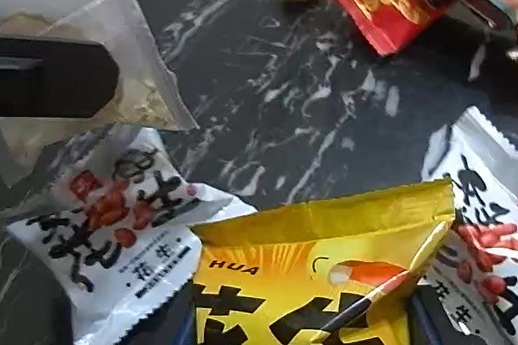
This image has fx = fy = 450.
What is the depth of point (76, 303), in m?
0.123
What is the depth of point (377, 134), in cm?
17.2
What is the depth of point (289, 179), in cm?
16.4
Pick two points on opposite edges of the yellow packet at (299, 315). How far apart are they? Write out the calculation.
Physical size ≈ 4.9 cm
Endpoints: (196, 308), (407, 323)
Size in the image = √((407 - 196)² + (323 - 308)²) = 212 px
